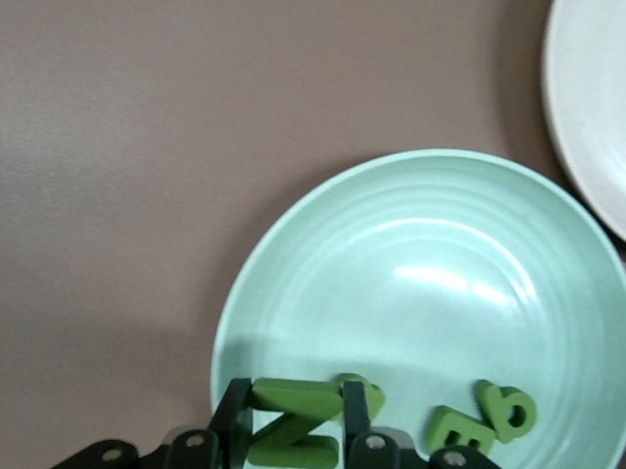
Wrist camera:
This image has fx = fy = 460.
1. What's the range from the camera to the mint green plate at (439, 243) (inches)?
8.6
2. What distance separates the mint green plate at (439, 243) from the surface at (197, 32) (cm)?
14.8
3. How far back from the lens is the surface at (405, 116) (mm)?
220
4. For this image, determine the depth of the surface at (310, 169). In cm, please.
21.5
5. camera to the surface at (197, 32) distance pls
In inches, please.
8.2
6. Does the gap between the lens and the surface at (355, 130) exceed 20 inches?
no
